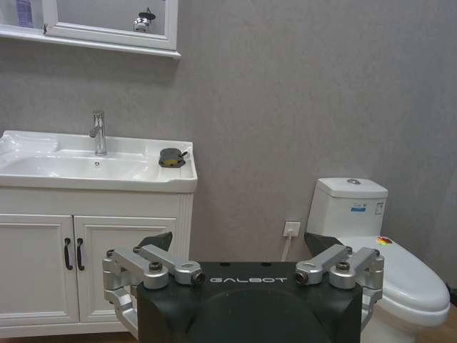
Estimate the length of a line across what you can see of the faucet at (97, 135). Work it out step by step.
True size ~ 19.5 cm
Opposite edges: (96, 110), (98, 155)
Size in pixels = sqrt((98 - 96)**2 + (155 - 110)**2) = 45 px
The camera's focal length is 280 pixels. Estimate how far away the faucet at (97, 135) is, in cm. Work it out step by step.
Depth = focal length * true size / size in pixels = 280 * 19.5 / 45 = 121.3 cm
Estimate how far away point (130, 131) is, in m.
1.29
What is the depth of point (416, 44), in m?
1.36
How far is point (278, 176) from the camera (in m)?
1.48
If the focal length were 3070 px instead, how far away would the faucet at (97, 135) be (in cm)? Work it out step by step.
Depth = focal length * true size / size in pixels = 3070 * 19.5 / 45 = 1330.3 cm
